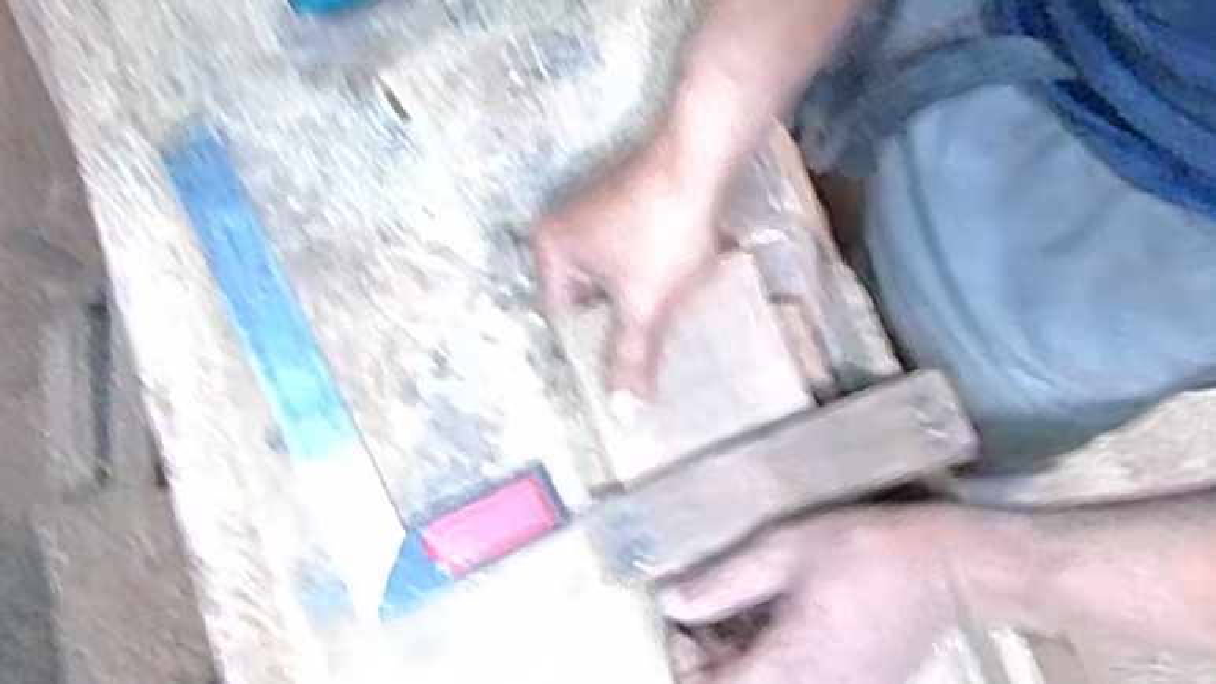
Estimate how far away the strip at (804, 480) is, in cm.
50.3
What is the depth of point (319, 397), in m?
0.592
